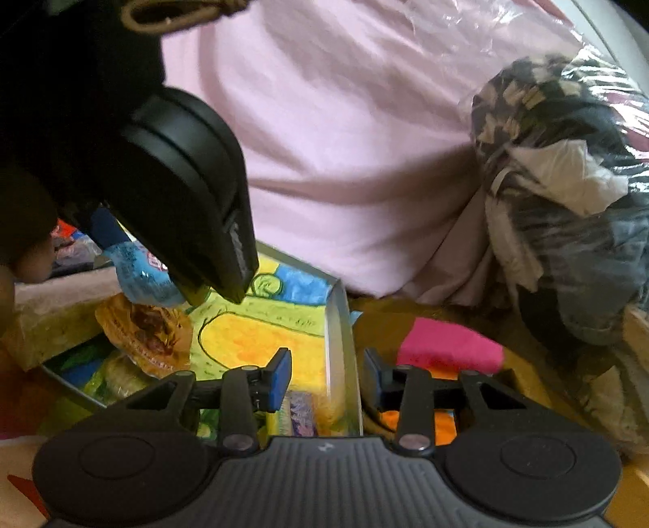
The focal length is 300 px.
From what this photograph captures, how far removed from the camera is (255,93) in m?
0.332

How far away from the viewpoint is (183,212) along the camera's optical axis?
0.223 ft

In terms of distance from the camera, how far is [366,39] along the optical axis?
33.8 centimetres

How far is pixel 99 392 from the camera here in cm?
12.4

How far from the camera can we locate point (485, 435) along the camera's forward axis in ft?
0.176

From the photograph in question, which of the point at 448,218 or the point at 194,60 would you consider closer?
the point at 194,60

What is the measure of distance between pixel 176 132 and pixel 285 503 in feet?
0.257

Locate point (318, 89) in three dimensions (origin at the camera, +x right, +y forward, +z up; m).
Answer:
(-0.012, 0.361, 0.271)

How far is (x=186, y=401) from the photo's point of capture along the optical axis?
0.072 meters

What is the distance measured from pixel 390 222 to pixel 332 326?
0.191 m

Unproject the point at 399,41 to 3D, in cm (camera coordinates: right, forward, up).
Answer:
(11.5, 35.4, 38.2)

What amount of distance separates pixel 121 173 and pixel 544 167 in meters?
0.317

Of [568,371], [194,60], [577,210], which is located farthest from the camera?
[194,60]

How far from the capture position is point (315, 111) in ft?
1.184

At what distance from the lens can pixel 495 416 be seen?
61 millimetres

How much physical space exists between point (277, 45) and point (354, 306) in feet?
1.258

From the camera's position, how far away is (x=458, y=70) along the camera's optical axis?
0.359m

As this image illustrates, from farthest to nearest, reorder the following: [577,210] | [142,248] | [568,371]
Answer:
[568,371] → [577,210] → [142,248]

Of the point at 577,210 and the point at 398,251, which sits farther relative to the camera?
the point at 398,251

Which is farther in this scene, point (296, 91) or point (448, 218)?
point (448, 218)

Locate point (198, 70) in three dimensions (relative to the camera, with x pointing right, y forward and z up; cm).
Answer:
(-18.0, 31.4, 29.5)

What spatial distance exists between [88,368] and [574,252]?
1.317 feet

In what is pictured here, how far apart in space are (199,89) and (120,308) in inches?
12.93
